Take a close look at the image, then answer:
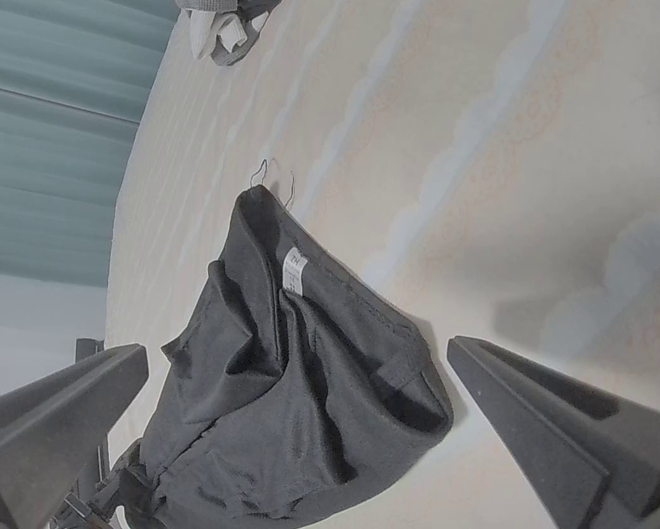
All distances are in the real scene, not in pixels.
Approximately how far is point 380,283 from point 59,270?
2.866 m

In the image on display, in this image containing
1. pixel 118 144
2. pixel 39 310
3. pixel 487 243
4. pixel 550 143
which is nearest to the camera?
pixel 550 143

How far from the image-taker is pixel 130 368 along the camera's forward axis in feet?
0.271

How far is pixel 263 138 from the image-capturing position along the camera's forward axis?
0.262 metres

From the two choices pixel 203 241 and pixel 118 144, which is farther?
pixel 118 144

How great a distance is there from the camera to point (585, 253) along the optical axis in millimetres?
95

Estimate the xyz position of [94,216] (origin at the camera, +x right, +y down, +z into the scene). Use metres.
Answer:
(-1.562, -0.252, 1.859)

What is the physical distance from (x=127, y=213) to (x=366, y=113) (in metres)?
1.090

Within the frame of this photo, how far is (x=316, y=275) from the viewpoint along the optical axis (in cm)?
18.9

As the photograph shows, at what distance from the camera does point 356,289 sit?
0.169 m

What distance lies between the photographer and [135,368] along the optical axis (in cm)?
8.5

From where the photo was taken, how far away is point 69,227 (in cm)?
183.9

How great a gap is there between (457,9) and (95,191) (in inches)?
87.26

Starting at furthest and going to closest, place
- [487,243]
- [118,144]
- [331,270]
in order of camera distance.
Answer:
[118,144], [331,270], [487,243]

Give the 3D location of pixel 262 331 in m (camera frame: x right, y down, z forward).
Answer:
(-0.042, 0.043, 0.211)

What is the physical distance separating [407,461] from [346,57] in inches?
8.70

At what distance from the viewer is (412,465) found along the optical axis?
0.453 feet

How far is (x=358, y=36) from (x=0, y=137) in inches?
82.91

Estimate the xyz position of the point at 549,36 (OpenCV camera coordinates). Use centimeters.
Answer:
(8.8, -8.0, 9.5)

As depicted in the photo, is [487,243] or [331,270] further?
[331,270]

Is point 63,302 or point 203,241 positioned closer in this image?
point 203,241

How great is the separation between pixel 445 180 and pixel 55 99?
1.908m

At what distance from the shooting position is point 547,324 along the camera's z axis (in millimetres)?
104
